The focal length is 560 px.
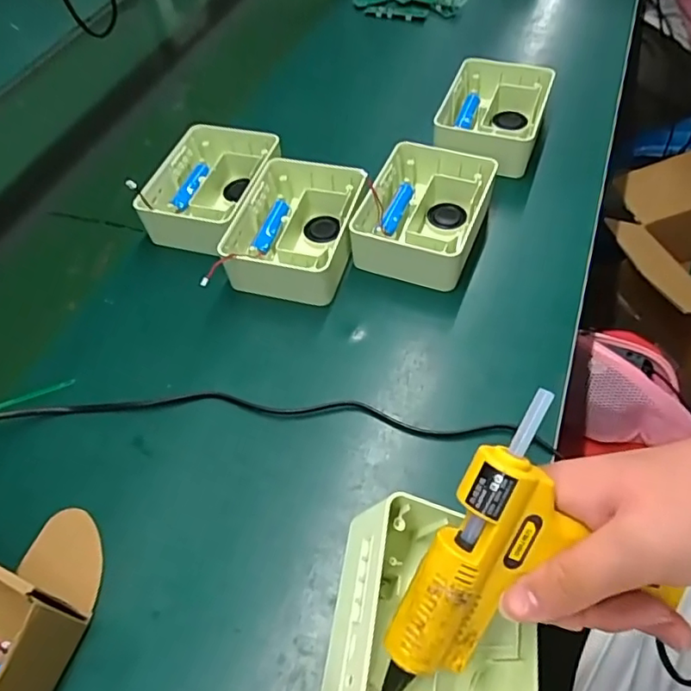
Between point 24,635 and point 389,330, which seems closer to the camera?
point 24,635

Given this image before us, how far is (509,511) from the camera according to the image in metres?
0.252

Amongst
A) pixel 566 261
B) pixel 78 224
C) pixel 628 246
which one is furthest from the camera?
pixel 628 246

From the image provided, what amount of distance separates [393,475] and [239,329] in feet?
0.618

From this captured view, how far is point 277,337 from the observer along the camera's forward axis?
0.495 meters

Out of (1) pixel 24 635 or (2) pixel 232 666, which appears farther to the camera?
(2) pixel 232 666

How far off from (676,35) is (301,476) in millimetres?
1059

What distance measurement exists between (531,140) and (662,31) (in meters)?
0.685

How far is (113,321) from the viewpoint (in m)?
0.511

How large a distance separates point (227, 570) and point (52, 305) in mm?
342

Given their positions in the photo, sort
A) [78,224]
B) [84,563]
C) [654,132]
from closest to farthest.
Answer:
1. [84,563]
2. [78,224]
3. [654,132]

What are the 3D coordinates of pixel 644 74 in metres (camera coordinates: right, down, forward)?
(0.529, -0.480, 0.995)

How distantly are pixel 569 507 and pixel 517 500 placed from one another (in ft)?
0.117

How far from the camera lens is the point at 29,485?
42.2cm

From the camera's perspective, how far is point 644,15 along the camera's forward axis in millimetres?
1027

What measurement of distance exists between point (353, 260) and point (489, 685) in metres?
0.359

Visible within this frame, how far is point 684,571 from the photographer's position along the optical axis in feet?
0.787

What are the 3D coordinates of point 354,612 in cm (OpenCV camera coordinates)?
(0.5, 14.0, 29.5)

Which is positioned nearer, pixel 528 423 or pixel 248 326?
pixel 528 423

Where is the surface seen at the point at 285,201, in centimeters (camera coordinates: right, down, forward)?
(-6.2, -15.0, 58.2)

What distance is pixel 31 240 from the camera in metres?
0.605

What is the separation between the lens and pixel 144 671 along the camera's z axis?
349 millimetres

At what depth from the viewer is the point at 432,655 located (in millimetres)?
265
